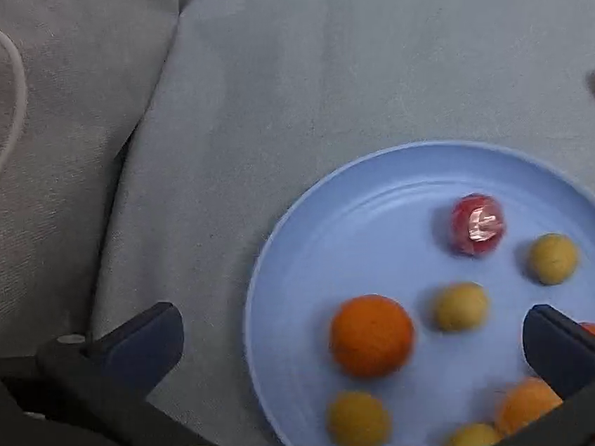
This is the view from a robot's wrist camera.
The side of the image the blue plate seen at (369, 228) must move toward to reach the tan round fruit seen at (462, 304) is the right.
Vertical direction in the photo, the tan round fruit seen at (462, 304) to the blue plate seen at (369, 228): up.
